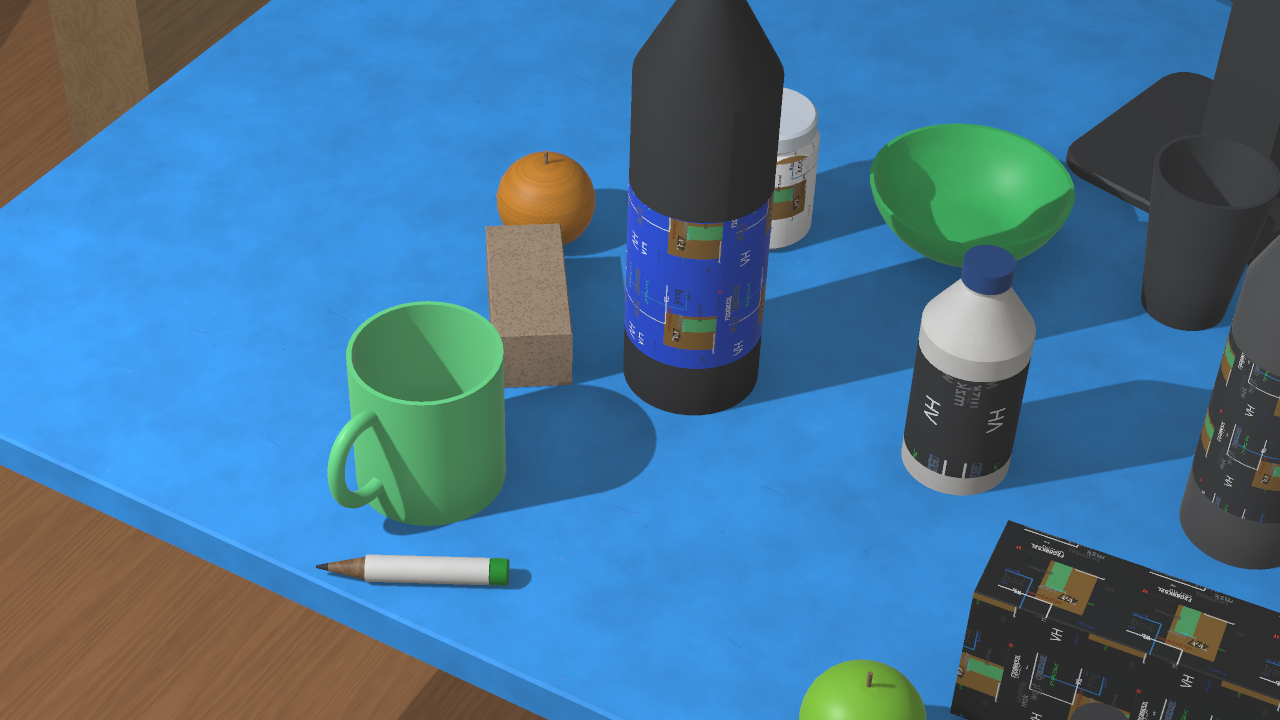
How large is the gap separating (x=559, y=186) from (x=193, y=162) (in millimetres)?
288

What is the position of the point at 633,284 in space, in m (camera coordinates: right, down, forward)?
(-0.004, -0.047, 1.308)

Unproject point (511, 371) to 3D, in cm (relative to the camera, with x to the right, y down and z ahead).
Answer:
(-8.2, 0.7, 135.4)

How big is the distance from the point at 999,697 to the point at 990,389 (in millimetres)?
191

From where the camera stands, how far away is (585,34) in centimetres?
167.2

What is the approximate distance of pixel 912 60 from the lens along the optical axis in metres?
1.657

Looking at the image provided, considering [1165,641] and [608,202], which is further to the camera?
[608,202]

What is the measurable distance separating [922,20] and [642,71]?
0.548m

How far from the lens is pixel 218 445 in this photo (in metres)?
1.317

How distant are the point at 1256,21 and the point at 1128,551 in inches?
15.91

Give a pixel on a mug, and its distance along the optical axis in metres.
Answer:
(429, 439), 1.223 metres

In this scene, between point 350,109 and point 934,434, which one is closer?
point 934,434

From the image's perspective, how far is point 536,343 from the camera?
1.340 m

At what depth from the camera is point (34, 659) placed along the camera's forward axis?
6.850 feet

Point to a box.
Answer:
(530, 303)

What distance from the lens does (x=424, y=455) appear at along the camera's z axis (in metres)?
1.231

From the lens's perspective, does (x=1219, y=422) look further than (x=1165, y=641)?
Yes

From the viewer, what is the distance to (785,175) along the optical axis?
142.7 centimetres

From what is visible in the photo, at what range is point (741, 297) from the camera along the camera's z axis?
4.248ft
